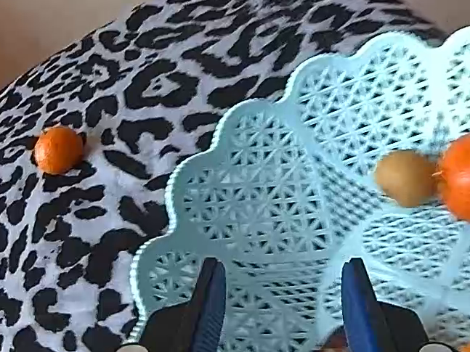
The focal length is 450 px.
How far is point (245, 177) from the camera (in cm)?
20.2
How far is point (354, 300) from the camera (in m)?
0.098
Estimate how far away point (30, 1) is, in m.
1.015
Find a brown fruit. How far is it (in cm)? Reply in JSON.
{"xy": [402, 174], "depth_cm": 18.8}
